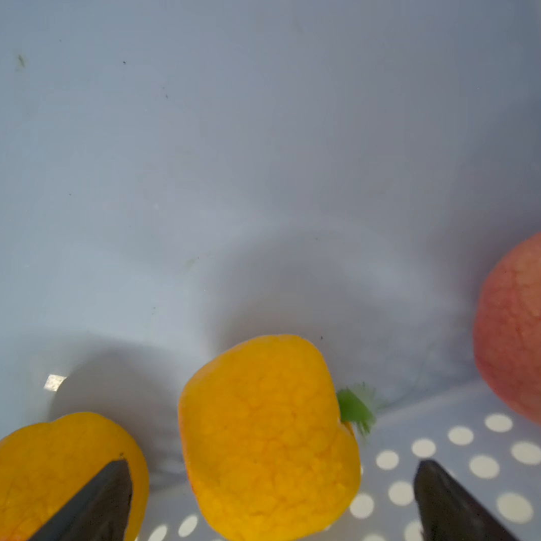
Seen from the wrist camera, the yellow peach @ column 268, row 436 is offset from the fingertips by 0.1 centimeters to the left.
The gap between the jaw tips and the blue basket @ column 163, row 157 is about 10.9 centimeters.
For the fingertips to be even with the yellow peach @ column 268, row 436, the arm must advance 0.7 centimeters.
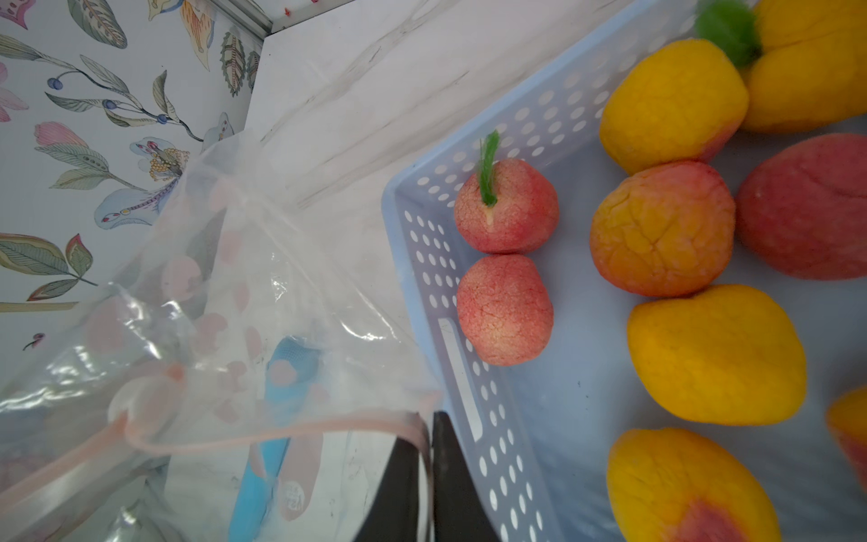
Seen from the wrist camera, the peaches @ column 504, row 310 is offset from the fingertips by 4.5 centimeters to the right.
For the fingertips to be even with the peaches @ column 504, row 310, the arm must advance 8.1 centimeters.
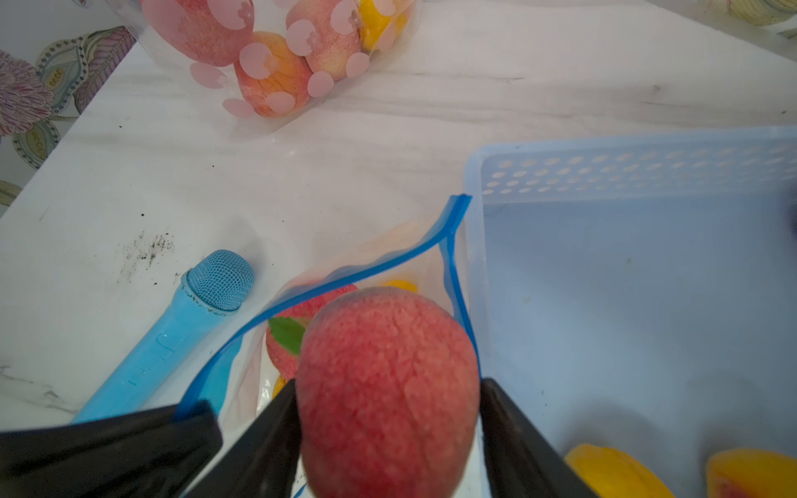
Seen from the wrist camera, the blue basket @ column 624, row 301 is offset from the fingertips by 18.4 centimeters to the right.
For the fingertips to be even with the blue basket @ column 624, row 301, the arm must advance 11.4 centimeters.
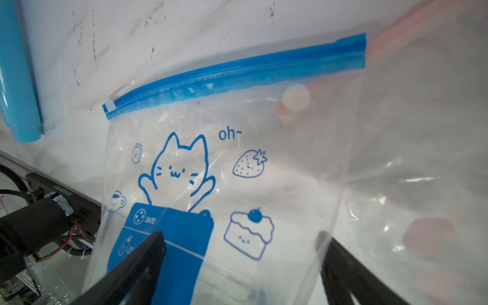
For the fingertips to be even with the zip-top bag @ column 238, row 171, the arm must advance 5.2 centimeters.
